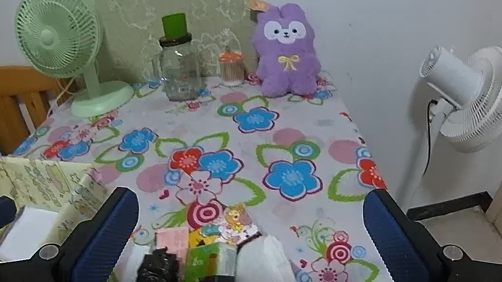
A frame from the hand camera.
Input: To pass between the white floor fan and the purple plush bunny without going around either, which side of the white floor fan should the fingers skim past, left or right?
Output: Left
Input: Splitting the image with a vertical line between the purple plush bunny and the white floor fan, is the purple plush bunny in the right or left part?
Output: Left
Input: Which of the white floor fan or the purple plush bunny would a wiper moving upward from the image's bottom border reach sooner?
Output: The white floor fan
